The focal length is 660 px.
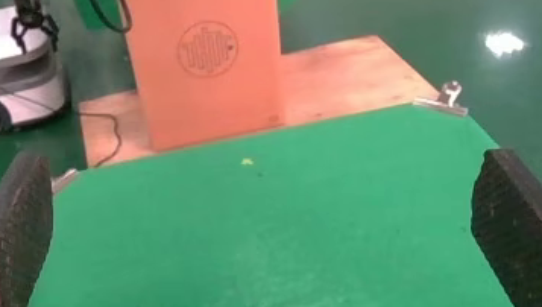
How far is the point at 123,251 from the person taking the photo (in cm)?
69.6

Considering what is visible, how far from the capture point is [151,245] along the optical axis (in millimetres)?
703

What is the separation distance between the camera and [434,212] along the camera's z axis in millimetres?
754

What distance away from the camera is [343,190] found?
2.579 feet

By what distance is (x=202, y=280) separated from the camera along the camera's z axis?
665mm

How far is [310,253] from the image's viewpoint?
0.700m

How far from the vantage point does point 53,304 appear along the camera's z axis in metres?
0.634

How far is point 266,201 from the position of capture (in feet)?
2.516
